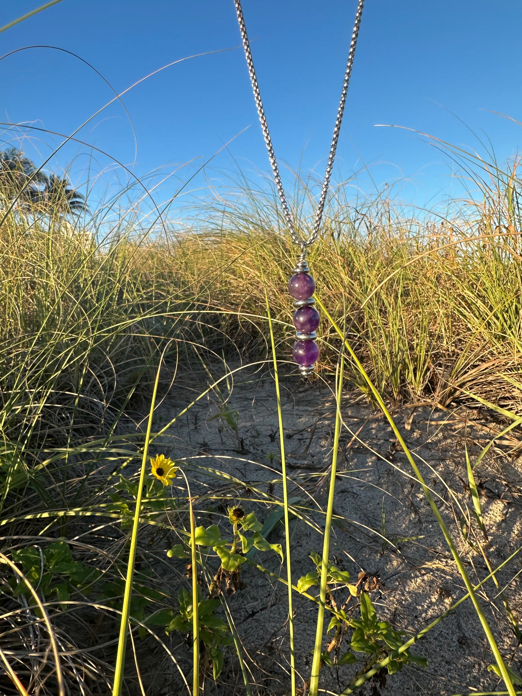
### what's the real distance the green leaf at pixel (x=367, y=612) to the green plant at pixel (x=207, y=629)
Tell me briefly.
approx 11.2 inches

